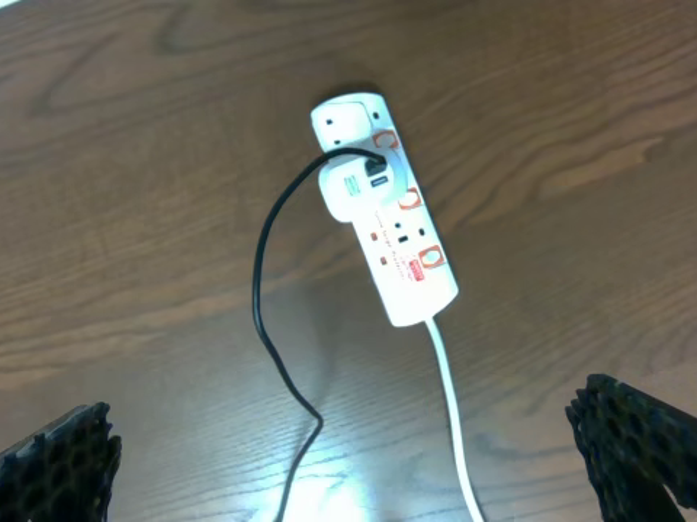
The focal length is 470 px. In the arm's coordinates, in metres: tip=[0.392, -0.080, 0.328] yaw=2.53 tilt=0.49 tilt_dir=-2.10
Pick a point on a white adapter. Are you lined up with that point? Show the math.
White adapter: at (373, 196)
Spot straight below the gripper: (343, 318)
Offset right in the picture ≈ 0.025 m
Offset up in the picture ≈ 0.102 m
Picture right, in the arm's axes = (cos(yaw), sin(yaw)) = (cos(2.53), sin(2.53)) = (-0.819, 0.574)
Picture up, in the arm's axes = (-sin(yaw), cos(yaw)) = (-0.574, -0.819)
Move = offset right · picture right + offset up · picture up = 0.025 · (-0.819, 0.574) + 0.102 · (-0.574, -0.819) = (-0.079, -0.069) m
Target = tip + move = (0.392, -0.080) + (-0.079, -0.069) = (0.313, -0.149) m
Distance to move = √((-0.079)² + (-0.069)²) = 0.105 m
Lined up (within 0.02 m)? 0.105 ≥ 0.02, so no
